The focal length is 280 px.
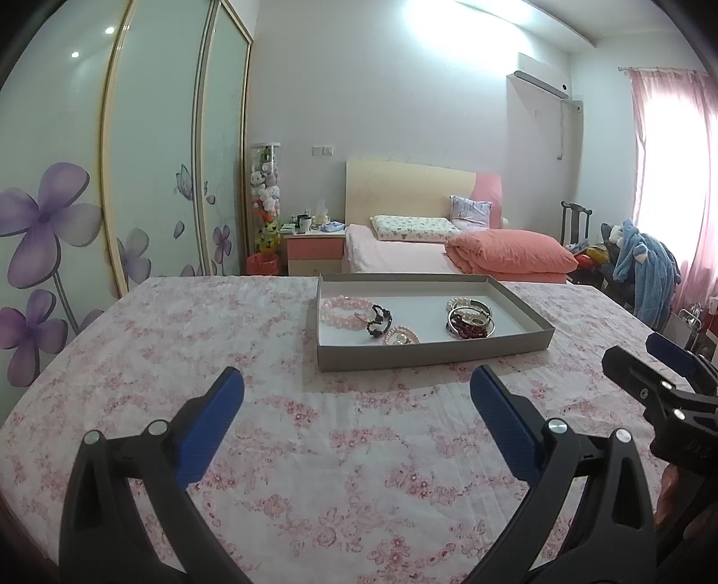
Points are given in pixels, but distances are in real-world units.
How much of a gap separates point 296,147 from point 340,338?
7.128 ft

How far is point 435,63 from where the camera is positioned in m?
1.771

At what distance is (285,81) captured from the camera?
1766 millimetres

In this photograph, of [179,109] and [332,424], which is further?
[179,109]

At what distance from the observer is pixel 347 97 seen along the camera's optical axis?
189.1 centimetres

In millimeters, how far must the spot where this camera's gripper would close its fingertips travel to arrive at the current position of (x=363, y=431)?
124

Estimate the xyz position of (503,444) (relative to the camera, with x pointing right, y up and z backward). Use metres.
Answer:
(0.049, -0.051, -0.073)

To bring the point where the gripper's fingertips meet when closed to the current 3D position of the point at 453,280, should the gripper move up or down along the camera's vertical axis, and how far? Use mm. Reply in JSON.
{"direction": "up", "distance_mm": 59}

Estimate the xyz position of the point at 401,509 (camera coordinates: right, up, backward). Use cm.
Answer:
(3.1, -15.4, -15.1)

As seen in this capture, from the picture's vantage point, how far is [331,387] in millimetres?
269

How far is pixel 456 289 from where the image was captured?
489 mm

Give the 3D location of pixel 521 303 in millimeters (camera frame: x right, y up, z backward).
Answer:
(269, -17, -398)

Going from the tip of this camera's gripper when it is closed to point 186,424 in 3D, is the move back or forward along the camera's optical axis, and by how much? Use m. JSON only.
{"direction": "back", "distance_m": 0.068}

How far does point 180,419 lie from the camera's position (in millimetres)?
64

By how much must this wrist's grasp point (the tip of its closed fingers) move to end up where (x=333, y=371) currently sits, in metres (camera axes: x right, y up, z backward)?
(-0.026, -0.050, -0.161)

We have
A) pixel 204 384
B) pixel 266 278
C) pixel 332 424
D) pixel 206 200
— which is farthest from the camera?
pixel 206 200

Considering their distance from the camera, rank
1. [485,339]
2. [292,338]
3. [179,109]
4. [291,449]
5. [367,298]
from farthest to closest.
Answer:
[179,109] > [367,298] > [292,338] > [485,339] > [291,449]

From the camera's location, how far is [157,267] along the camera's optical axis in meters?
1.006

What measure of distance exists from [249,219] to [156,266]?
4.280 ft

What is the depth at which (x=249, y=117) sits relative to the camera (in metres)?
1.865

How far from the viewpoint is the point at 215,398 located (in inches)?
3.15

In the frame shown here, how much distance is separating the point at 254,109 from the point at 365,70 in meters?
0.998

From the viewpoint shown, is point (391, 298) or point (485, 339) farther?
point (391, 298)

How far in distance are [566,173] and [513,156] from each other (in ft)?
2.769

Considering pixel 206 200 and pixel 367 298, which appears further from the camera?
pixel 206 200

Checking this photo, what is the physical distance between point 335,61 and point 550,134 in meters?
2.336

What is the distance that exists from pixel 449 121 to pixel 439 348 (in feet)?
8.122
